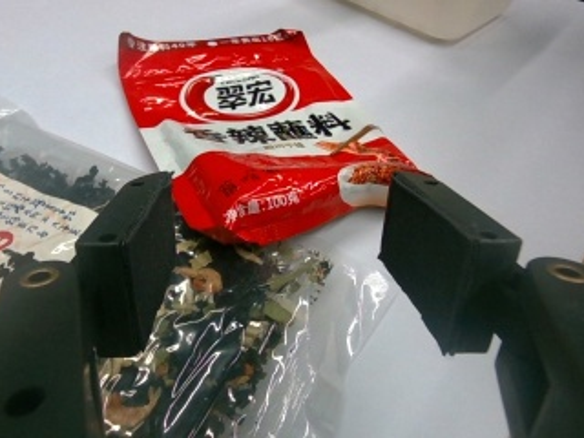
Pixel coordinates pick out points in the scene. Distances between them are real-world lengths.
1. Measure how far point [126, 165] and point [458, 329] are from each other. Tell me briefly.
My estimate is 7.5 inches.
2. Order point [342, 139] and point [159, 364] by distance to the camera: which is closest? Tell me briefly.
Point [159, 364] sits closer.
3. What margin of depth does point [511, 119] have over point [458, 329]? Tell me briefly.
by 8.9 inches
